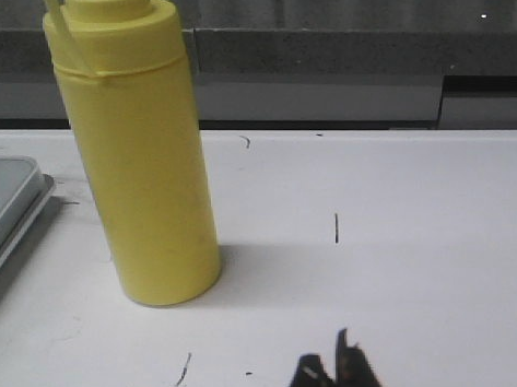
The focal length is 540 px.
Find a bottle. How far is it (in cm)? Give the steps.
Pixel: (141, 161)
Edges: (81, 157), (199, 132)
Size in pixels = √((199 - 81)² + (157 - 132)²) = 121 px
Physical size ≈ 5.9 cm
Distance from the camera = focal length · physical size / size in pixels = 540 · 5.9 / 121 = 26.3 cm
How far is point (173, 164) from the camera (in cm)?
27.7
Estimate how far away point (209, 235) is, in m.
0.326
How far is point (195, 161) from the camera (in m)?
0.292
